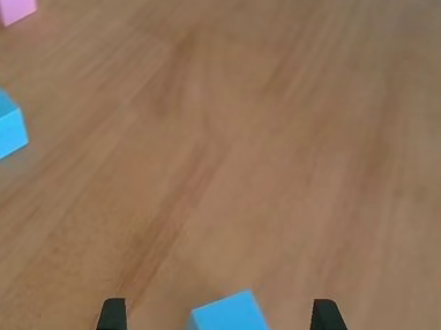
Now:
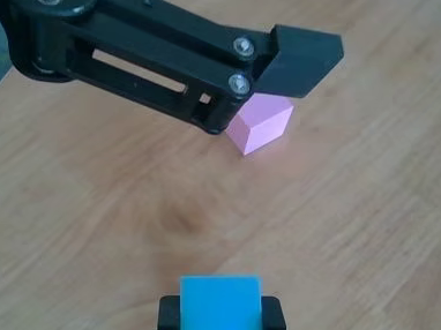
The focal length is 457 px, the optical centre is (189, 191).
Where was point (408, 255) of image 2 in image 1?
[145, 68]
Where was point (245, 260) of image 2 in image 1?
[15, 89]
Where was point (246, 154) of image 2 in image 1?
[7, 25]
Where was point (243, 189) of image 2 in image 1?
[7, 47]
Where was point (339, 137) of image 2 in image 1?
[83, 7]
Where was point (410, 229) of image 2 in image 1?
[145, 53]
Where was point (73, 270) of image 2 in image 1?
out of view
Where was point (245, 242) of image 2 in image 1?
[13, 79]
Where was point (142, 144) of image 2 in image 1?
out of view
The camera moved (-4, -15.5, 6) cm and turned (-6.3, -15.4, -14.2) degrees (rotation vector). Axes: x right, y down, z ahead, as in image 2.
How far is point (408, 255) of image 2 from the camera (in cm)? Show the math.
Same point in image 1: (145, 68)
Lens distortion: small
Without the rotation = (145, 68) rotated by (6.3, 15.4, 14.2) degrees = (309, 18)
Disparity in y = 18 − 255 = -237 px
Pixels from centre = 18 − 191 = -173 px
Depth = (focal length × move down − pixels from centre × move ahead) / disparity = (457 × (-15.5) − (-173) × 6) / (-237) = (-7083.5 − (-1038)) / (-237) = -6045.5 / (-237) = 25.5 cm
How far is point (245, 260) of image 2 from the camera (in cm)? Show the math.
Same point in image 1: (15, 89)
Lens distortion: small
Without the rotation = (15, 89) rotated by (6.3, 15.4, 14.2) degrees = (176, 18)
Disparity in y = 18 − 260 = -242 px
Pixels from centre = 18 − 191 = -173 px
Depth = (focal length × move down − pixels from centre × move ahead) / disparity = (457 × (-15.5) − (-173) × 6) / (-242) = (-7083.5 − (-1038)) / (-242) = -6045.5 / (-242) = 25.0 cm
